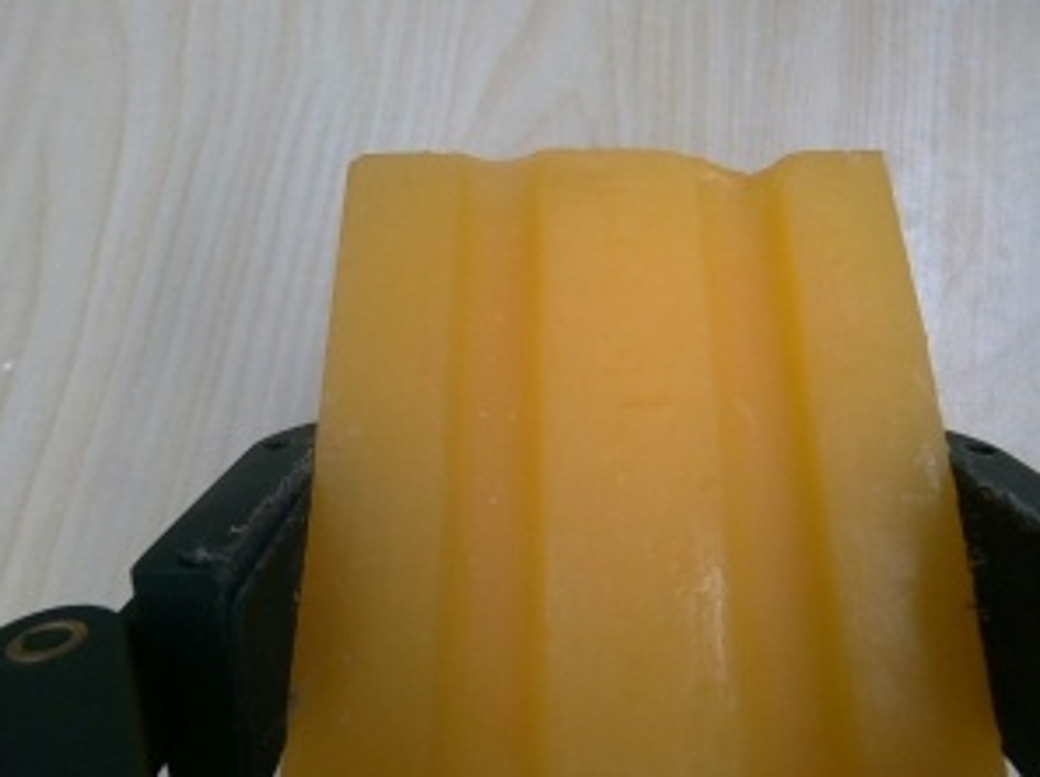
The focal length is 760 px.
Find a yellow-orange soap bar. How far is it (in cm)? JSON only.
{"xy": [639, 631], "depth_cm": 7.5}
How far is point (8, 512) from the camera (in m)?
0.188
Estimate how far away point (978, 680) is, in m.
0.074
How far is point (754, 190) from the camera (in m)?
0.090
